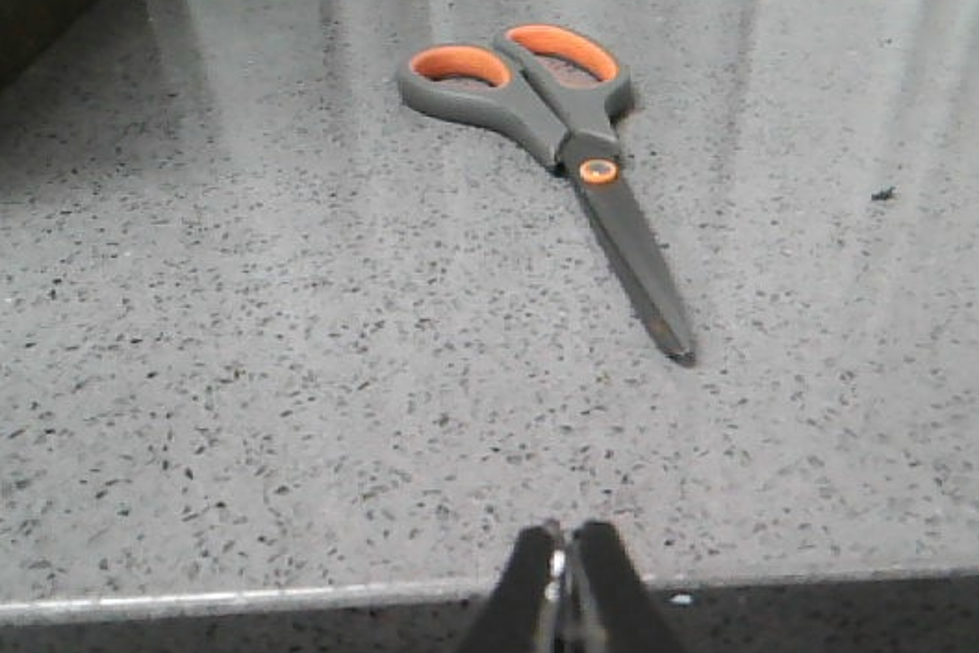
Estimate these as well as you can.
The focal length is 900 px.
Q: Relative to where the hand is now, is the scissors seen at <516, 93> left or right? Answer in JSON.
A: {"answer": "left"}
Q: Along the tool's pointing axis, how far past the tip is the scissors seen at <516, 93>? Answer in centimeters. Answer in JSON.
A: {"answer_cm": 21.8}
